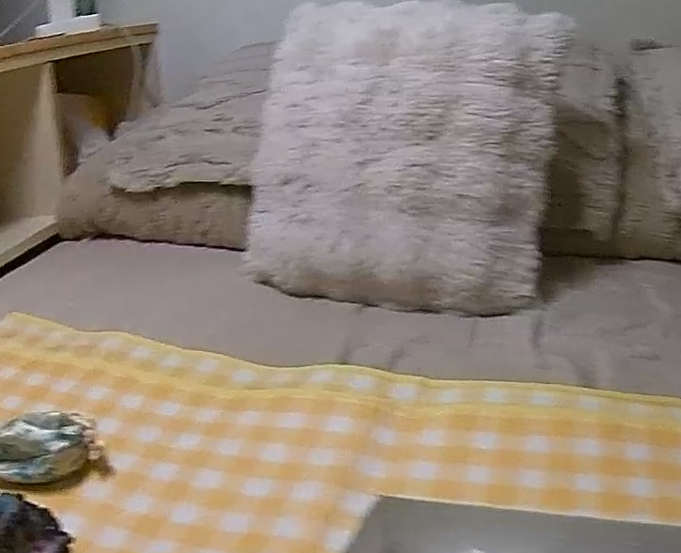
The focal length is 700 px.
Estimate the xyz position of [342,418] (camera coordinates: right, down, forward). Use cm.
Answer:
(0.1, 11.2, 54.9)

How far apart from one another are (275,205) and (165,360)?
0.815 feet

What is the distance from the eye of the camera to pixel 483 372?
0.605m

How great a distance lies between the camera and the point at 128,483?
0.495 meters

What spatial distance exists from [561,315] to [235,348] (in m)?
0.337

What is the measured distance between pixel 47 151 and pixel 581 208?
0.789 m

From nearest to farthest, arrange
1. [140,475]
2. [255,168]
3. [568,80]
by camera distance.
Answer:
[140,475] < [255,168] < [568,80]

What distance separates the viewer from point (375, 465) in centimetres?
49.8

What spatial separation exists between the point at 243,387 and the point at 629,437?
1.096 ft

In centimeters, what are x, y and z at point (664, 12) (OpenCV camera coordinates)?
(53.2, -47.3, 104.8)

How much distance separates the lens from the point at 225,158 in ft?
3.035

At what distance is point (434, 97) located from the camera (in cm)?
74.1

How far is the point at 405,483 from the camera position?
1.551ft

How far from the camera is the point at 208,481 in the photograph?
0.495 meters

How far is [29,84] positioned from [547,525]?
978 millimetres

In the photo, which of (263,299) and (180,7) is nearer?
(263,299)

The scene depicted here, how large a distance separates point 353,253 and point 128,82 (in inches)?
29.93

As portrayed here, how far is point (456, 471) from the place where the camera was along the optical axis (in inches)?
18.77

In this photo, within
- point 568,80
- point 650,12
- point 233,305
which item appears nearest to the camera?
point 233,305

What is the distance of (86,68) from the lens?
1249 millimetres

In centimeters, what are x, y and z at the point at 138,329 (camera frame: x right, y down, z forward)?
(-22.0, 5.2, 74.1)

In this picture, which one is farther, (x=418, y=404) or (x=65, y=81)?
(x=65, y=81)

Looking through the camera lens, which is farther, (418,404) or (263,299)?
(263,299)
